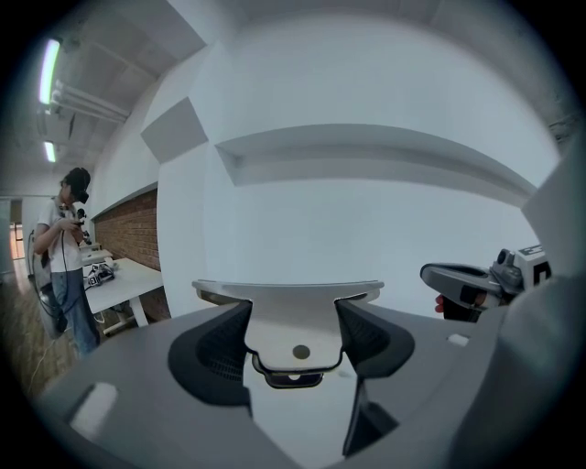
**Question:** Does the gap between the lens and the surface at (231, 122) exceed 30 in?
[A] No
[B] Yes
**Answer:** [A]

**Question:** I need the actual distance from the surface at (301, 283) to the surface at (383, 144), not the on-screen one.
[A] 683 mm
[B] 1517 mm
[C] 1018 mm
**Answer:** [A]

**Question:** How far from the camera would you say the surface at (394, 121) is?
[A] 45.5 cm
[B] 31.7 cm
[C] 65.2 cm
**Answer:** [B]

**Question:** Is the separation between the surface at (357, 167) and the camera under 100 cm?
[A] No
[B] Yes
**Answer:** [B]

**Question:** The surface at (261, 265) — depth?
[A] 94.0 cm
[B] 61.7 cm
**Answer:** [B]

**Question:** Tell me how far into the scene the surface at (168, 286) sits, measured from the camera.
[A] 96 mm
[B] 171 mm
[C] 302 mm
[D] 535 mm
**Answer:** [D]

